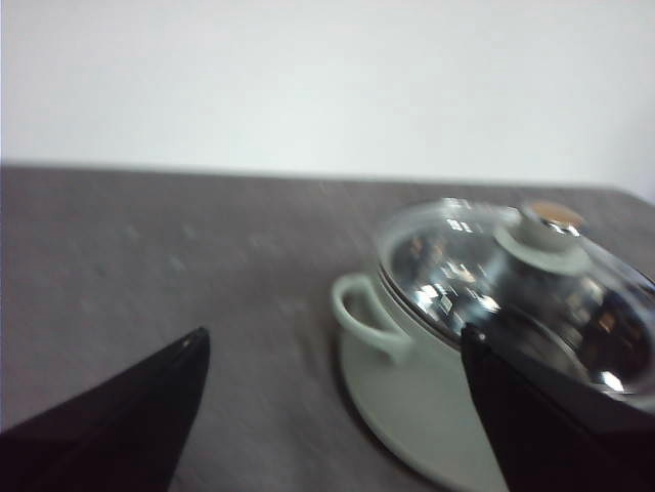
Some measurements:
[request] With a reach of 40cm from the fingertips, would the gripper be unable to touch the pot at x=405, y=312 without moving the arm? Reply YES or NO.
[reply] NO
[request] Horizontal direction for moving the pot at x=405, y=312 to the lid at x=515, y=272? (left/right)
[reply] Right
